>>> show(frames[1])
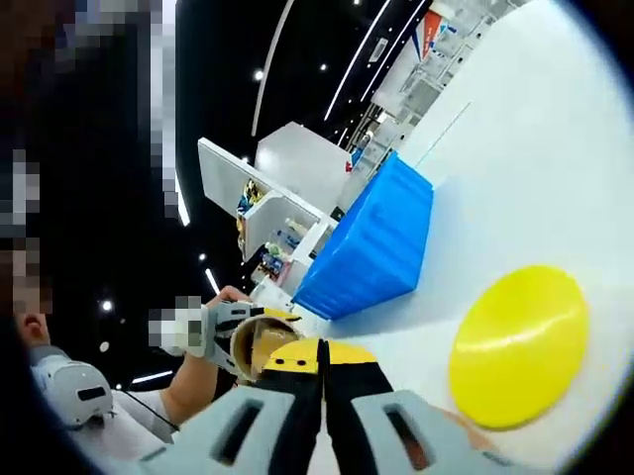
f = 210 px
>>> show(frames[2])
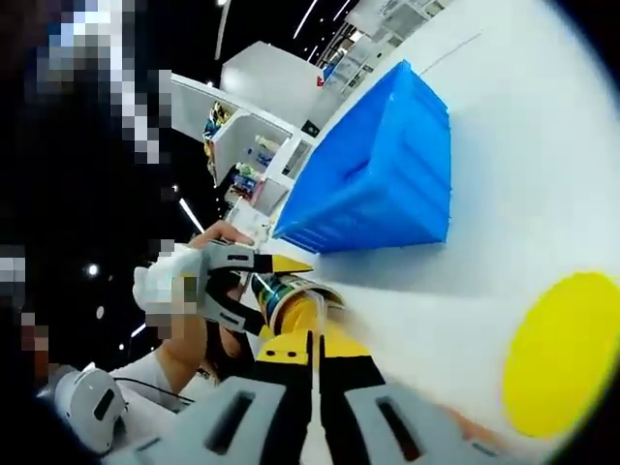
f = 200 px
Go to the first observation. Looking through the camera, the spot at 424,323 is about 0.124 metres away.
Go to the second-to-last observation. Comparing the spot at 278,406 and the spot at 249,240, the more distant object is the spot at 249,240.
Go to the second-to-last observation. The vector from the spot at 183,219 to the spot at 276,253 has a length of 2.039 metres.
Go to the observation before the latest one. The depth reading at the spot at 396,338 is 0.141 metres.
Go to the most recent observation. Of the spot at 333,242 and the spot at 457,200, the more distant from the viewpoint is the spot at 333,242.
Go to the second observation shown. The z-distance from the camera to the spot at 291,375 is 0.063 metres.
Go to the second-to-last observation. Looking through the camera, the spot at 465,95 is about 0.303 metres away.
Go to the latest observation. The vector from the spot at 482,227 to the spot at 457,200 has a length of 0.034 metres.
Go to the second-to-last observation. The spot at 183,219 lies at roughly 2.370 metres from the camera.
